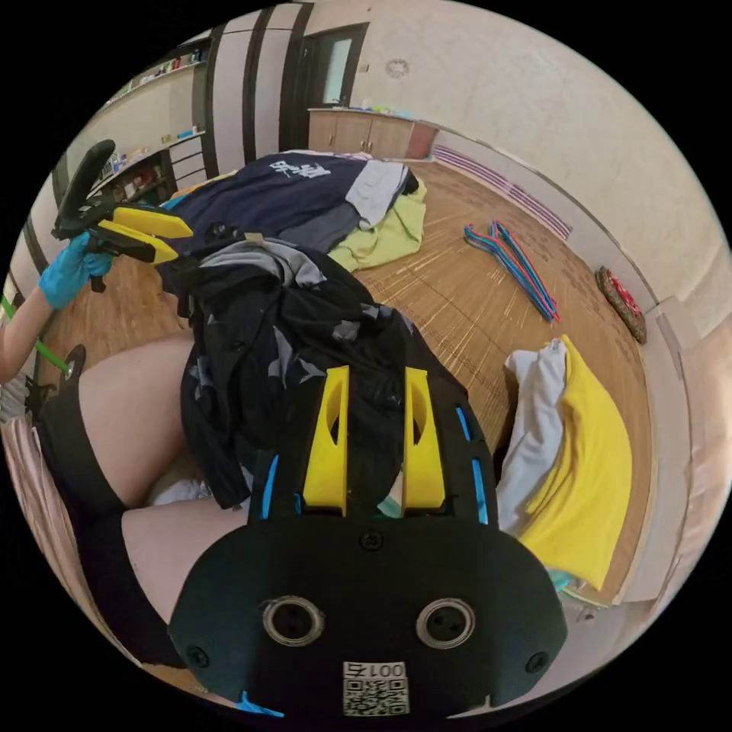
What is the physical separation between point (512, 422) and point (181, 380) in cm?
44.6

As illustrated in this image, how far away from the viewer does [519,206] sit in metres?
1.048

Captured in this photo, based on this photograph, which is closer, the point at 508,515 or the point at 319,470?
the point at 319,470

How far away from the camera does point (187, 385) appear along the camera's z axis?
189 millimetres

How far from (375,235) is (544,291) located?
476 mm

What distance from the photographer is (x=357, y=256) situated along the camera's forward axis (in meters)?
0.339

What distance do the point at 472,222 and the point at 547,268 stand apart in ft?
1.214

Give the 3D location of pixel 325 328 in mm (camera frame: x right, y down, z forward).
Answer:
(-43, -46, 219)

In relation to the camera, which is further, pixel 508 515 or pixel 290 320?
pixel 290 320

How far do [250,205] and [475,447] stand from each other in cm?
53.4

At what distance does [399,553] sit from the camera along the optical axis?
0.041 metres

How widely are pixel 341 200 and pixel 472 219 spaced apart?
53.5cm

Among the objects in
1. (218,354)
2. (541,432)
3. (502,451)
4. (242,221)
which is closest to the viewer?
(541,432)

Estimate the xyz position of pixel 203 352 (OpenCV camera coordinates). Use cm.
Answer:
(-18.9, -2.3, 20.6)

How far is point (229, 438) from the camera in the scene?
0.178 m

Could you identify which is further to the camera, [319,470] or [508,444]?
[508,444]

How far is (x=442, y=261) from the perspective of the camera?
0.411 metres

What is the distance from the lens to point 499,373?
0.309 m

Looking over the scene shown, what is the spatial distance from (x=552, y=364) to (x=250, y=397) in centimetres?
34.0

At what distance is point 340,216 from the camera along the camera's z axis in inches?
14.59

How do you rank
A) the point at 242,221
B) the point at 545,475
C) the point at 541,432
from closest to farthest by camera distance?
1. the point at 545,475
2. the point at 541,432
3. the point at 242,221

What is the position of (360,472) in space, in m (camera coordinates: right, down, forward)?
(-0.006, 0.089, 0.179)

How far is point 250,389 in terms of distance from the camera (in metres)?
0.194
